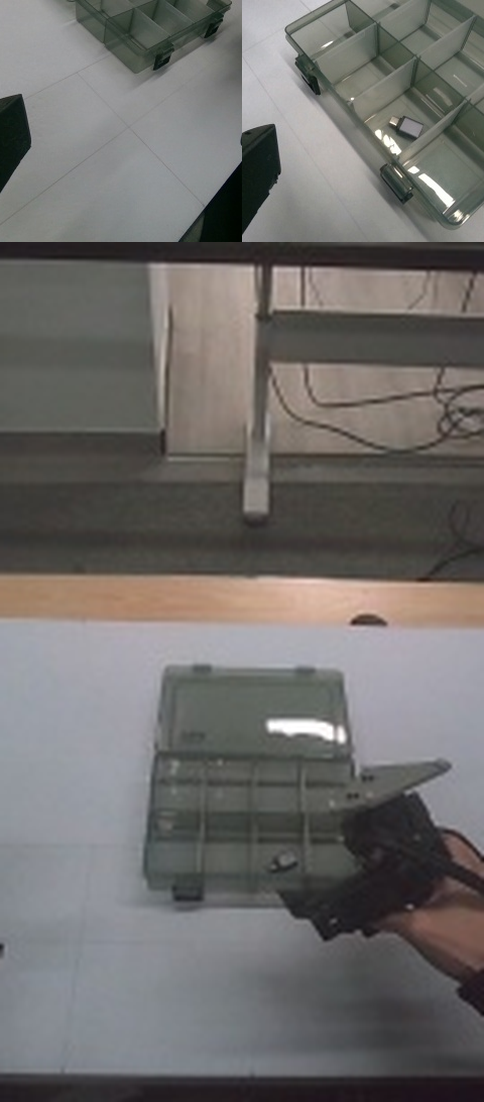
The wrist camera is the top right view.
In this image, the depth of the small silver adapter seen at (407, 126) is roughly 175 millimetres.
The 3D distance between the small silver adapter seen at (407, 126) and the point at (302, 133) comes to 91 millimetres.
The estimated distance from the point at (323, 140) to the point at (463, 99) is 115 millimetres.
